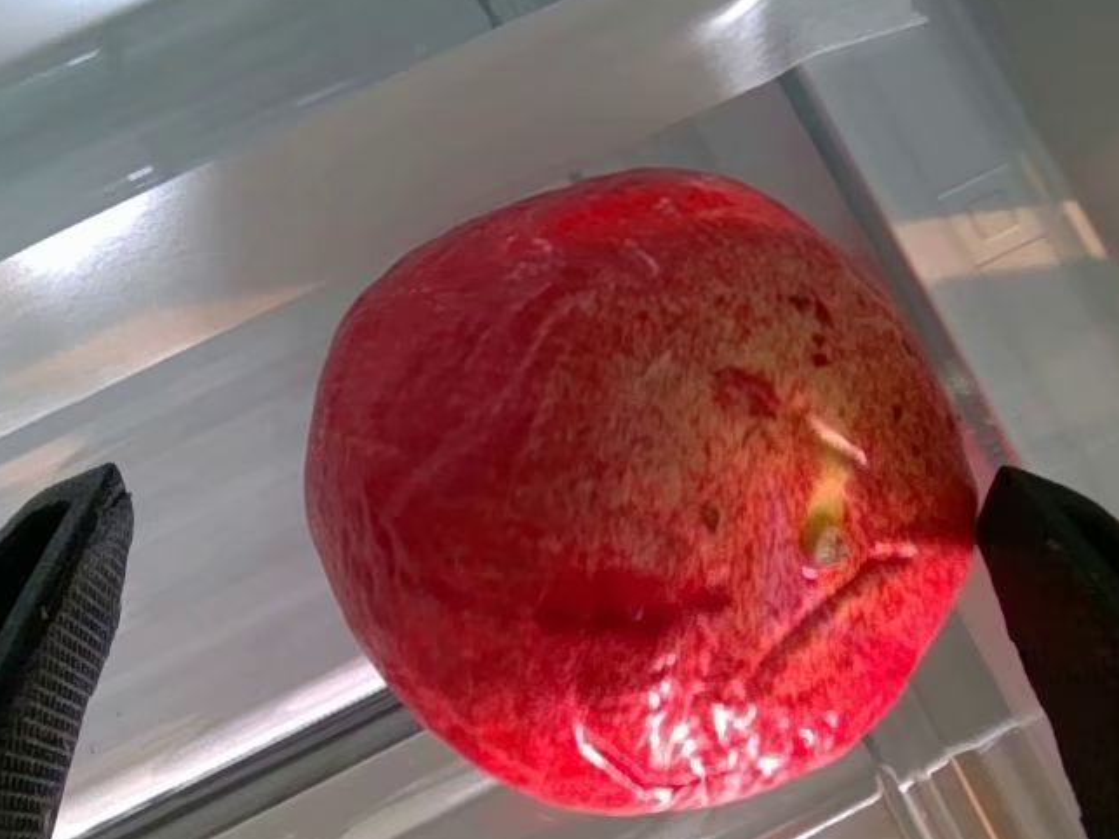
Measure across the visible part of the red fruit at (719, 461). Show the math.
Physical size ≈ 6.5 cm
Opposite edges: (349, 622), (930, 370)
Size in pixels = √((930 − 349)² + (622 − 370)²) = 633 px
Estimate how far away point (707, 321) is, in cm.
10.3
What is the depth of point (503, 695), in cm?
10.9
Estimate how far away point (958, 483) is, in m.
0.117
